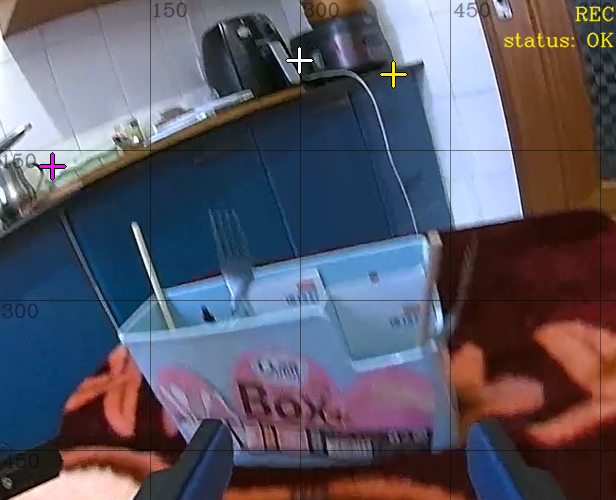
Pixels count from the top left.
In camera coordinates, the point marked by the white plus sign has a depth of 146.8 cm.
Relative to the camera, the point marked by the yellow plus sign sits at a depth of 140.9 cm.
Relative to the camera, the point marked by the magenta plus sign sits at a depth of 115.2 cm.
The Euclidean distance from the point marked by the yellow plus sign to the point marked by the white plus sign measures 32.1 cm.
